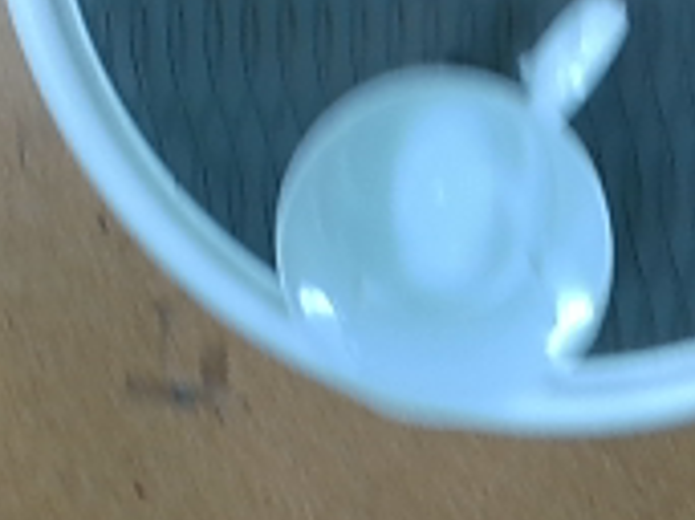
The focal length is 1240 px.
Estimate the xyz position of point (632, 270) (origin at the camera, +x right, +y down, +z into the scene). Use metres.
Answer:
(0.081, 0.003, 0.351)

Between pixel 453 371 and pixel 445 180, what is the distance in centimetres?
5.9

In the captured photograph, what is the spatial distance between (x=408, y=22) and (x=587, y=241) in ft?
0.31

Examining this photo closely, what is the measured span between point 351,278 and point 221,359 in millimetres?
241

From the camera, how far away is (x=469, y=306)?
0.33m

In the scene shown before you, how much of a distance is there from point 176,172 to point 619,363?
0.14m

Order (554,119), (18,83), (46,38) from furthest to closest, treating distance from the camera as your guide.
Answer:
1. (18,83)
2. (46,38)
3. (554,119)

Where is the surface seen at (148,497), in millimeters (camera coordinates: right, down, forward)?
(-89, 106, 571)

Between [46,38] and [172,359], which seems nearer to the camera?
[46,38]

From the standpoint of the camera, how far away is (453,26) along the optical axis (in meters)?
0.34

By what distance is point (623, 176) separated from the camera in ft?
1.13

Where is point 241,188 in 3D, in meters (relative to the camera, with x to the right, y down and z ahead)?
(-0.030, -0.020, 0.350)

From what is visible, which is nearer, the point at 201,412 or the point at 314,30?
the point at 314,30

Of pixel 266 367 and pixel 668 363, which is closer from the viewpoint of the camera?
pixel 668 363

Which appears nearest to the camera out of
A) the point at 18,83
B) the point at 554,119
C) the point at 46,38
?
the point at 554,119

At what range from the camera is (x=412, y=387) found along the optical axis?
0.28 meters

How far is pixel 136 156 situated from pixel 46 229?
210 mm

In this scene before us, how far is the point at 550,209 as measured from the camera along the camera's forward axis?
0.979 ft

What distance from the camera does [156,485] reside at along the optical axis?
1.868 ft

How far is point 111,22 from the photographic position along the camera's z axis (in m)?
0.34

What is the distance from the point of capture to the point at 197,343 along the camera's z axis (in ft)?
1.81

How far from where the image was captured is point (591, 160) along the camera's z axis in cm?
34.4

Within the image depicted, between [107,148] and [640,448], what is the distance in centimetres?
31.1
